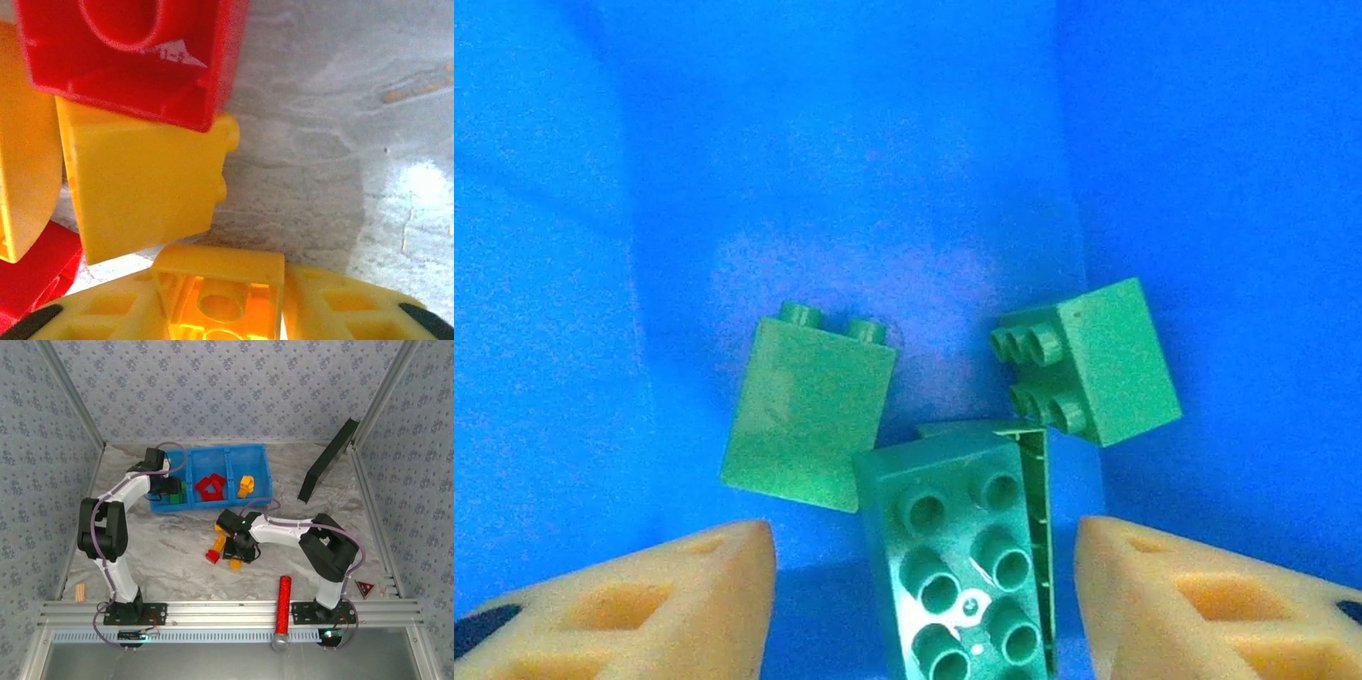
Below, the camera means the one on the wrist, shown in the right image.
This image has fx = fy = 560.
Prompt: Could you tell me the side and height adjustment to line the gripper up with the long green brick at (958, 560)? Give it in cm.
Response: Right 0.7 centimetres; down 1.7 centimetres.

Prompt: Given the gripper's current pointing direction, how far ahead of the fingertips is the long green brick at (958, 560)? Give it in cm.
Response: Roughly 1.4 centimetres.

